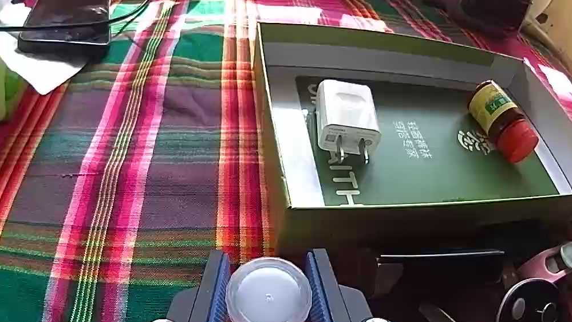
Taking the green shallow box at (432, 176) as the fixed target, in which direction, right or left, must the white charger travel within the frame? right
As the image shows it, is the plaid cloth at (63, 223) left or right of the round translucent cap at (269, 295)? left
Is the white charger less broad than 1 centimeter? no
To drag the white charger across to the plaid cloth at (63, 223), does it go up or down in the image? down
Is the plaid cloth at (63, 223) located up or down from the round translucent cap at (269, 295), as seen in the picture? up
Relative to the white charger, is the round translucent cap at (269, 295) farther from or closer to the camera? closer
